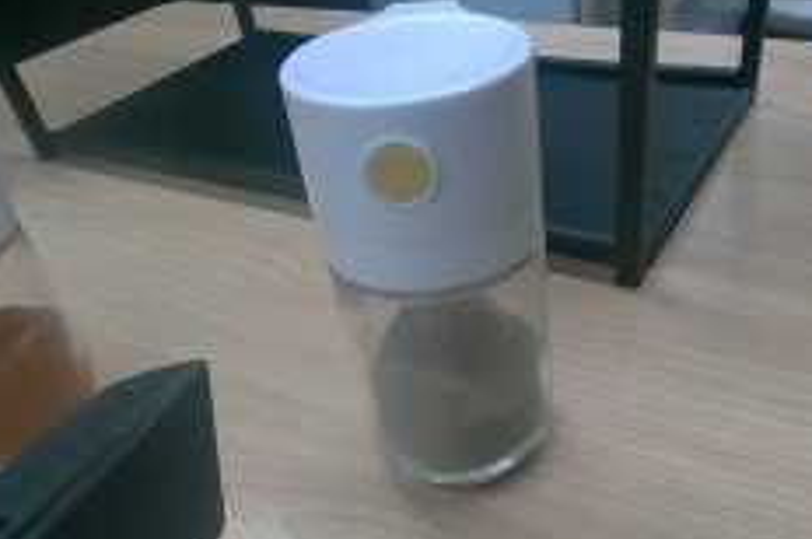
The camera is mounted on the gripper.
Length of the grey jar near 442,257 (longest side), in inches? Along its longest axis, the grey jar near 442,257 measures 5 inches.
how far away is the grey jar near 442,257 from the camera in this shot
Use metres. The grey jar near 442,257 lies at roughly 0.18 metres from the camera.
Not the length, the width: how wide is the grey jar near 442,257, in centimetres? The grey jar near 442,257 is approximately 6 centimetres in width.
